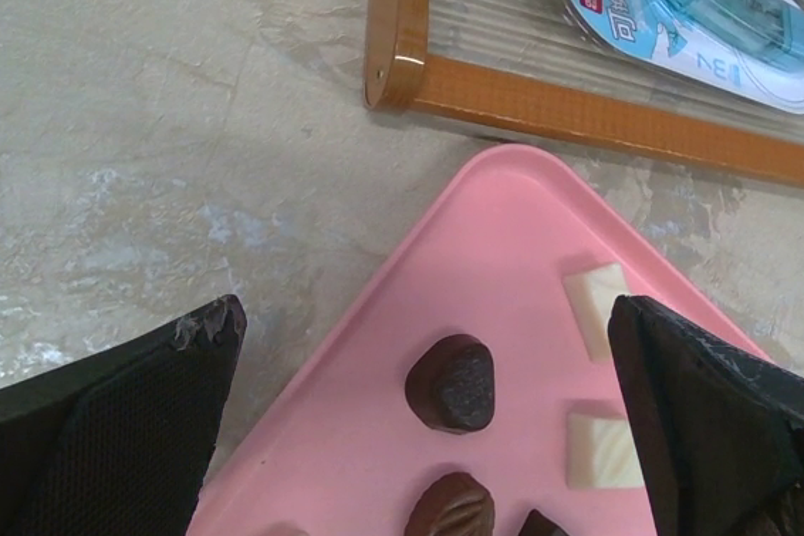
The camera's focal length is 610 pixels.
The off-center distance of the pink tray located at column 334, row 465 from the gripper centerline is 35 millimeters left.
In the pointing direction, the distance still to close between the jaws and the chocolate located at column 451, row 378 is 11 millimeters.
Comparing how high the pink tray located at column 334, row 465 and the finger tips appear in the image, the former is lower.
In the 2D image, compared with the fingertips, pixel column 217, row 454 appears lower.
